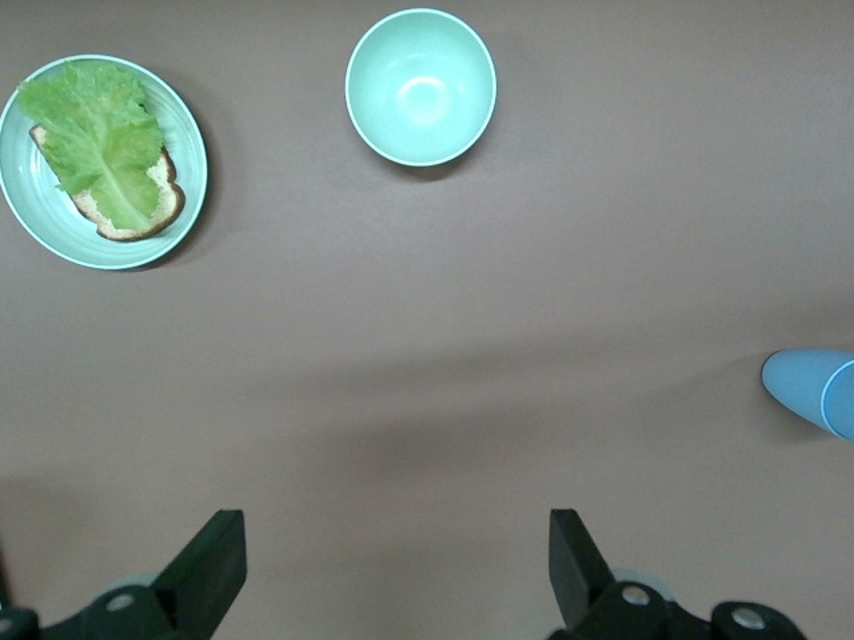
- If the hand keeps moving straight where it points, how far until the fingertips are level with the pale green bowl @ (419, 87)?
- Approx. 36cm.
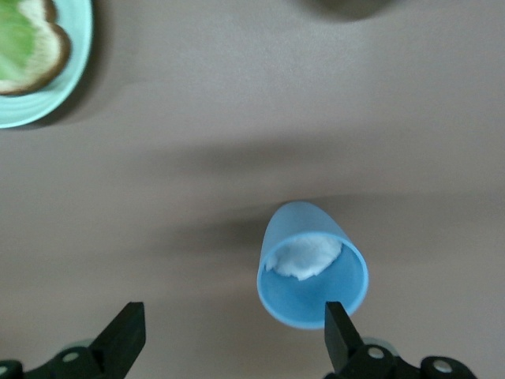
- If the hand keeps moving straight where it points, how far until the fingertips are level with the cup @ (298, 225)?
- Approx. 8cm.
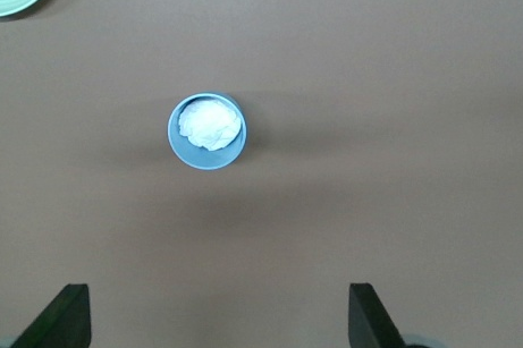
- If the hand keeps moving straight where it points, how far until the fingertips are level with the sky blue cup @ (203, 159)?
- Approx. 34cm.
